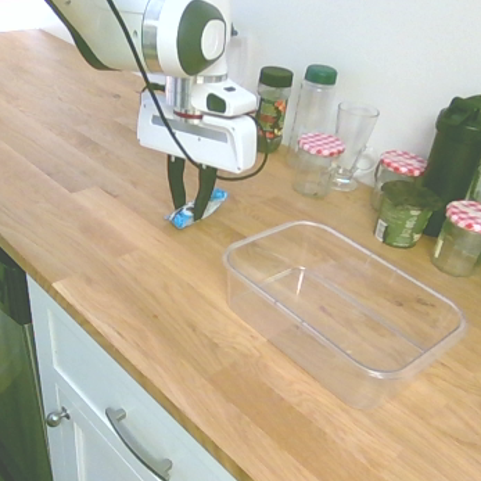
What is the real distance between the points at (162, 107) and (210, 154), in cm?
10.3
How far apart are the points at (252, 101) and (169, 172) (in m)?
0.17
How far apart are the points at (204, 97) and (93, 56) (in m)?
0.15
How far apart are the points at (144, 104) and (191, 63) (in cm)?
19.4
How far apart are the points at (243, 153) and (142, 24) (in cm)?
21.0
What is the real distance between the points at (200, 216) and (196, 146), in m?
0.11
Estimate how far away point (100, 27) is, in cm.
64.1
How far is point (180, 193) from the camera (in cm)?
86.5
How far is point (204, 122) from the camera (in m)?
0.76
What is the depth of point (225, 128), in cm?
74.4
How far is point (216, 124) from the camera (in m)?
0.74
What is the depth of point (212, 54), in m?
0.66
